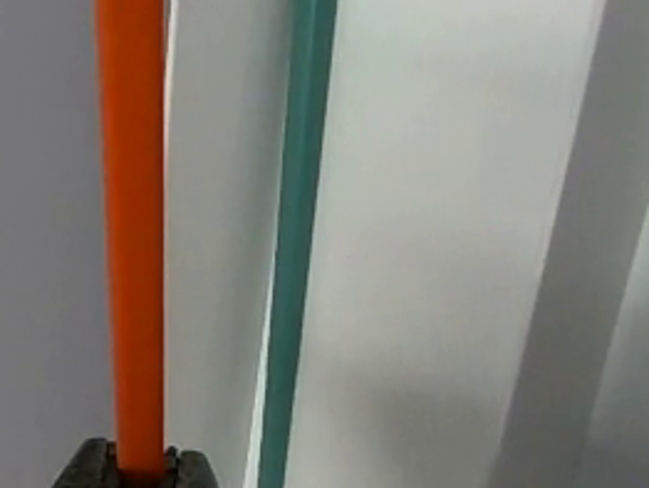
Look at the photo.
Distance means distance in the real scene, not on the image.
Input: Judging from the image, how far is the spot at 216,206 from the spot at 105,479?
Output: 0.096 meters
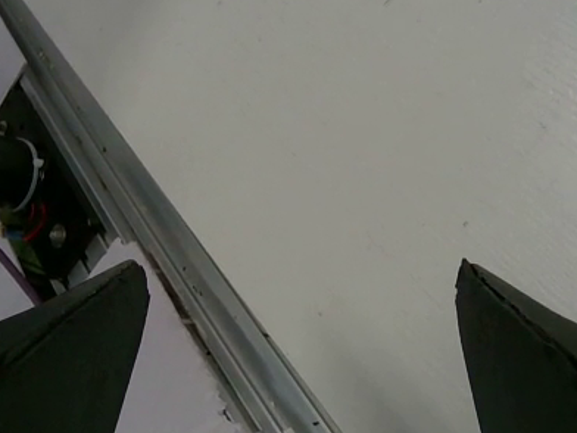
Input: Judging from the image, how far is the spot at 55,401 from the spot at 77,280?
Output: 0.403 meters
